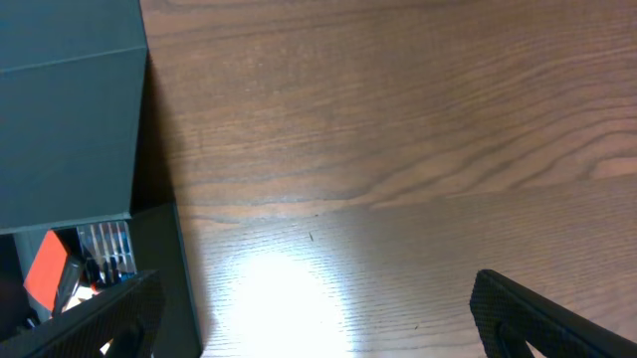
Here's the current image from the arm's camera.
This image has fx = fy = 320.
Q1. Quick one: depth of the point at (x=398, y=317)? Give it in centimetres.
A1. 35.4

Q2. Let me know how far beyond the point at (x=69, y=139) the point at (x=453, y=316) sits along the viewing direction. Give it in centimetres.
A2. 4.6

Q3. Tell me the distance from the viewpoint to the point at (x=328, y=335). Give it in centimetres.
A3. 36.0

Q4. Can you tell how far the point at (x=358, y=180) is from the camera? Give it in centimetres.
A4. 34.0

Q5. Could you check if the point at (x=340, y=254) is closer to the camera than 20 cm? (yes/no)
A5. No

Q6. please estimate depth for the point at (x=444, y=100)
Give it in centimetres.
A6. 32.6

